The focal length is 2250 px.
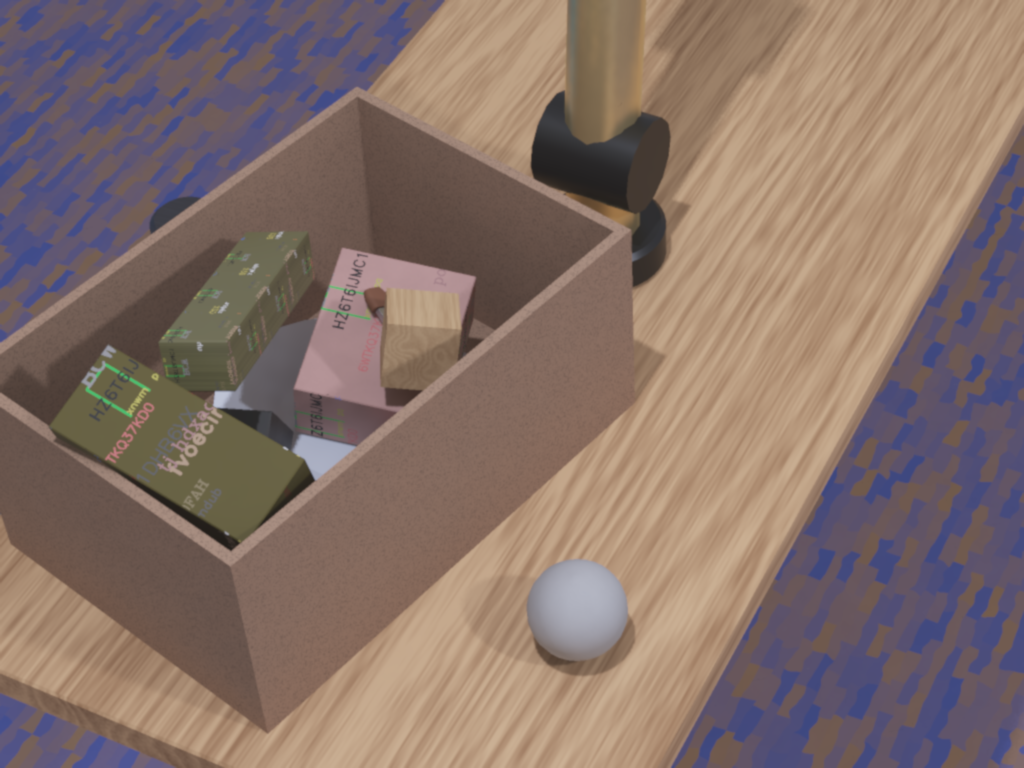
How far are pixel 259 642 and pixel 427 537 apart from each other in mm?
156

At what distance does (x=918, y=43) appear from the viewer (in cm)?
193.5

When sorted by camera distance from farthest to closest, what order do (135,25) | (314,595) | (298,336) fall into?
(135,25)
(298,336)
(314,595)

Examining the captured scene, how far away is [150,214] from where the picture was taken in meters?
3.29

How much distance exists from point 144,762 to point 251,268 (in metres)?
1.23

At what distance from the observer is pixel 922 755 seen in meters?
2.55

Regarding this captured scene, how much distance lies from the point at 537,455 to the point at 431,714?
0.21 metres

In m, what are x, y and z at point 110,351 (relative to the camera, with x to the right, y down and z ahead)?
(-0.254, -0.021, 1.422)

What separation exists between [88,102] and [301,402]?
2.03 meters

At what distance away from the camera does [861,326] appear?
1696 mm

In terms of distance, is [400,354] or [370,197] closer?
[400,354]

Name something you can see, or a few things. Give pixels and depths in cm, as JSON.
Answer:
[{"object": "block", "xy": [418, 337], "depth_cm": 151.3}]

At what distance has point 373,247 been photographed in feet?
5.75

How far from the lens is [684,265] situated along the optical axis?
175.4 cm

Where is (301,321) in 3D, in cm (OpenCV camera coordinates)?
(-15.7, -4.7, 167.5)

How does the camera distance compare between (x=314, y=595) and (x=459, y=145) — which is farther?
(x=459, y=145)

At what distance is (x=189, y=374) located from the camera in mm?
1435

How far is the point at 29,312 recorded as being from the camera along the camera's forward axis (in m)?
3.15
